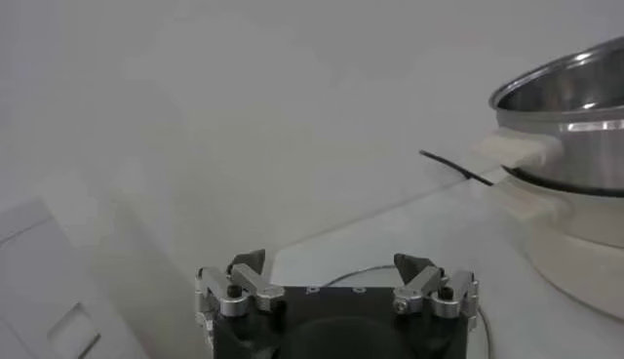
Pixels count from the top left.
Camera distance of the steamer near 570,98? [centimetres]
42.1
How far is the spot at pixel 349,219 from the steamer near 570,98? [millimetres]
430
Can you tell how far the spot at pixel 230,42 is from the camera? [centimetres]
56.7
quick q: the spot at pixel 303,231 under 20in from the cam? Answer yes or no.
No.
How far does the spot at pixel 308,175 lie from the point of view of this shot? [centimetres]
66.1
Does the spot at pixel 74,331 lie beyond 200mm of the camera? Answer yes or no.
Yes.
